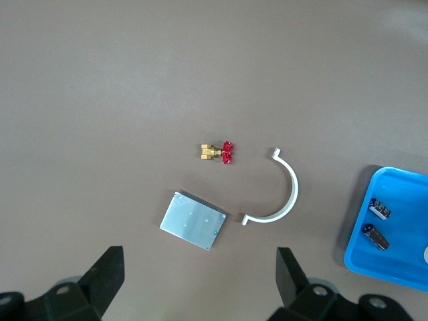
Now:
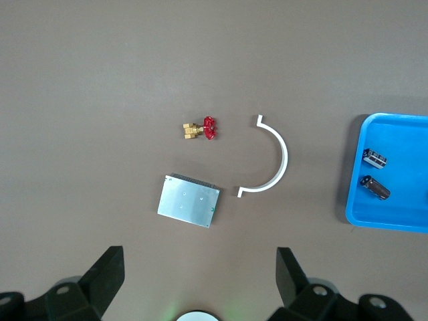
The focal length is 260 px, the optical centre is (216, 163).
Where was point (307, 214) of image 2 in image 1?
[306, 252]
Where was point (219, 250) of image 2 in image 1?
[214, 274]
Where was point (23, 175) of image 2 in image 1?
[29, 166]
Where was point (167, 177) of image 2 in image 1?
[176, 194]
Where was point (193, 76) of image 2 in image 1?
[219, 100]
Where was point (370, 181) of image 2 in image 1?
[372, 230]
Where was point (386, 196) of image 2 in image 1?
[385, 247]
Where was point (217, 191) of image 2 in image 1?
[224, 216]
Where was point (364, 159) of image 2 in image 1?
[369, 208]
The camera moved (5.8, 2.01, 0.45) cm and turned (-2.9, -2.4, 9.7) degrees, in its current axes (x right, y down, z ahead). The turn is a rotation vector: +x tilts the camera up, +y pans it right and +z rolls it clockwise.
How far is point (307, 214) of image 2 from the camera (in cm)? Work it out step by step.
Same point in image 1: (306, 252)
Lens distortion: small
With the camera's turn undone = (306, 252) rotated by (2.9, 2.4, -9.7) degrees = (330, 222)
Shift in x = 330 − 307 = 23 px
Pixels from centre = 330 − 216 = 114 px
Depth = (focal length × move right − pixels from centre × move ahead) / shift = (260 × 5.8 − 114 × 0.45) / 23 = (1508 − 51.3) / 23 = 1456.7 / 23 = 63.3 cm
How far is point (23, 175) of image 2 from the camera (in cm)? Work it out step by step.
Same point in image 1: (29, 166)
Lens distortion: small
With the camera's turn undone = (29, 166) rotated by (2.9, 2.4, -9.7) degrees = (47, 183)
Shift in x = 47 − 23 = 24 px
Pixels from centre = 47 − 216 = -169 px
Depth = (focal length × move right − pixels from centre × move ahead) / shift = (260 × 5.8 − (-169) × 0.45) / 24 = (1508 − (-76.05)) / 24 = 1584.05 / 24 = 66.0 cm
